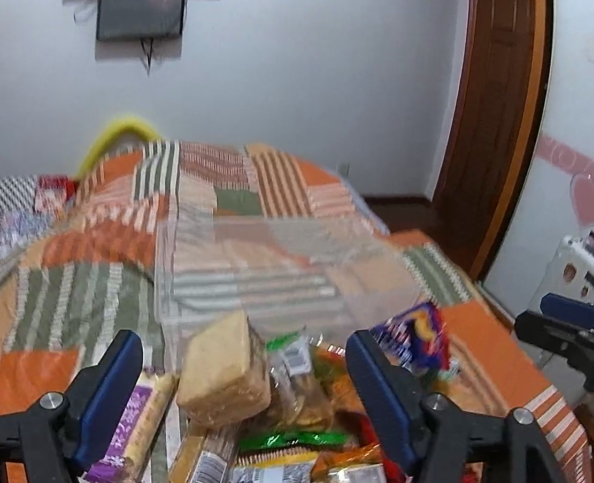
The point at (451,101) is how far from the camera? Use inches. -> About 82.7 inches
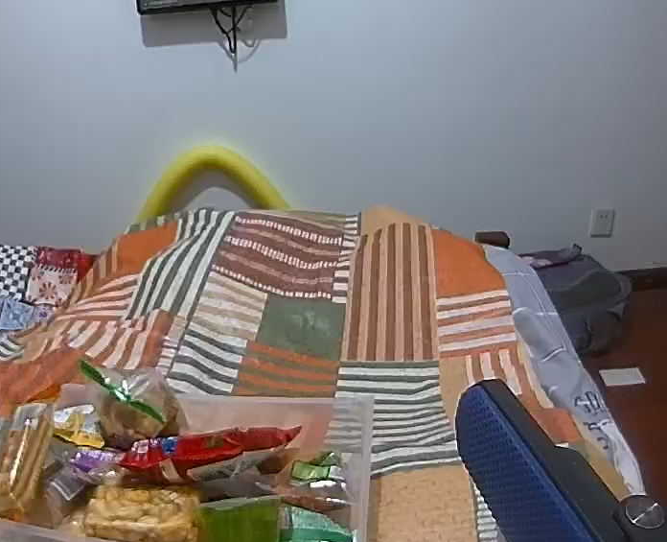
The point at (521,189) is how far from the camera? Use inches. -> About 70.7 inches
